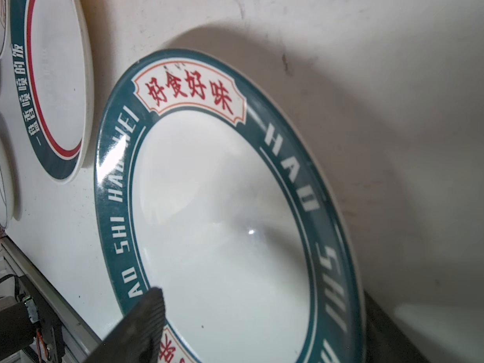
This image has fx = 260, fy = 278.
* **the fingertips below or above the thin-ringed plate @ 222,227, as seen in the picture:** below
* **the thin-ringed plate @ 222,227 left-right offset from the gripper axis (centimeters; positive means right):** -1.4
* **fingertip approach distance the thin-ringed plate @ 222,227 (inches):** 1.2
